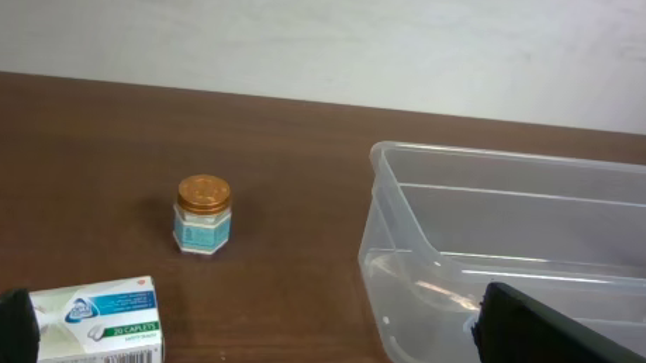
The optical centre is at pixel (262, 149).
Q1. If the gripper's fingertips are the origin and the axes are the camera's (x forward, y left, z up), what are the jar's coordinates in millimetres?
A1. (236, 43, -11)

